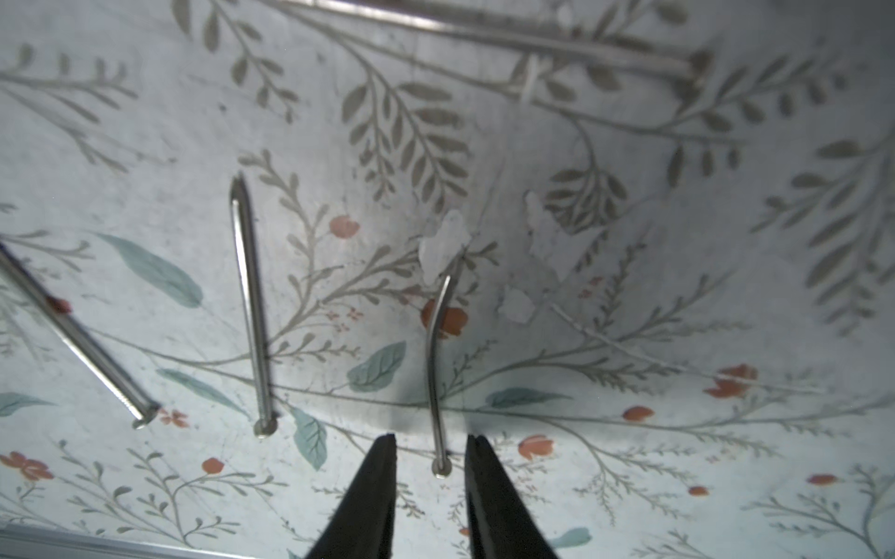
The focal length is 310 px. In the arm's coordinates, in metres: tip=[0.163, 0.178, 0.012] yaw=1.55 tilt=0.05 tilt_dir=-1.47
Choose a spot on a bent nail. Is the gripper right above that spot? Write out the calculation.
Bent nail: pixel (432, 368)
Going straight down, the gripper lands at: (437, 427)
Error right in the picture: about -0.002 m
Error up in the picture: about 0.024 m
Picture right, in the arm's axes = (cos(yaw), sin(yaw)) = (cos(1.55), sin(1.55)) = (0.021, 1.000)
Picture up, in the arm's axes = (-sin(yaw), cos(yaw)) = (-1.000, 0.021)
Move = error right * picture right + error up * picture up = -0.002 * (0.021, 1.000) + 0.024 * (-1.000, 0.021) = (-0.024, -0.001) m
Target = tip + move = (0.163, 0.178) + (-0.024, -0.001) = (0.139, 0.177) m
Distance to move = sqrt((-0.024)^2 + (-0.001)^2) = 0.024 m
Lined up (within 0.02 m)? 0.024 >= 0.02, so no
